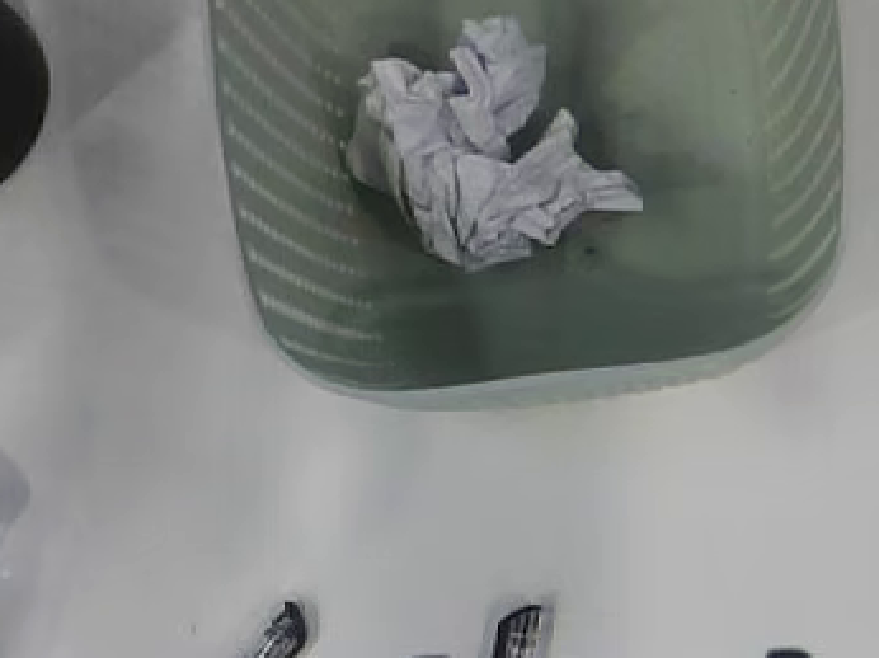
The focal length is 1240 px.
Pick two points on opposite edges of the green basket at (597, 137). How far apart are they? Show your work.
Physical size ≈ 15.5 cm
Edge pixels: (222, 137), (842, 137)
Apparent size = 842 - 222 = 620 px
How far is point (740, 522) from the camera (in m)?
0.376
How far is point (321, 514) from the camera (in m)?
0.387
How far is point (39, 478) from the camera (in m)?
0.397
